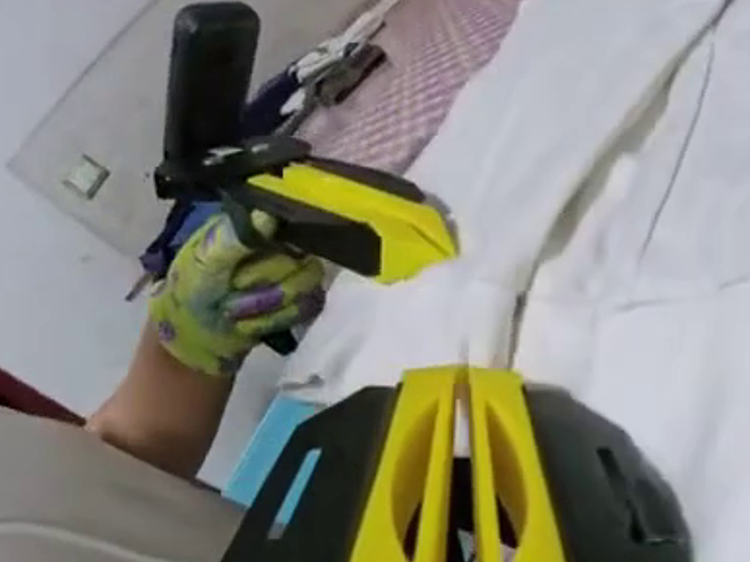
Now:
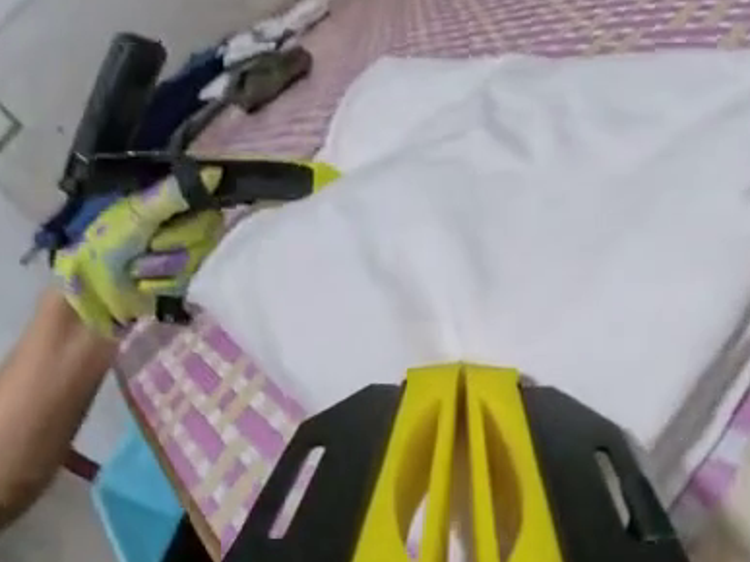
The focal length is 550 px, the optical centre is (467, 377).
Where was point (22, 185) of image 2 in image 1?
[117, 229]
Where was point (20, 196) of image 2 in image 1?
[117, 239]
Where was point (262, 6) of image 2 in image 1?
[321, 31]
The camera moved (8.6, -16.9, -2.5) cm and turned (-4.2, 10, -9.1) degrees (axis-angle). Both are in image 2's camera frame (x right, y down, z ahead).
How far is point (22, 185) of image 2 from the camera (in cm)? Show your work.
In image 1: (117, 229)
Lens distortion: too large to triangulate
Depth by eye ≈ 117.7 cm
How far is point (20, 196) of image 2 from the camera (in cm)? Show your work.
In image 1: (117, 239)
Lens distortion: too large to triangulate
Depth by eye ≈ 118.3 cm
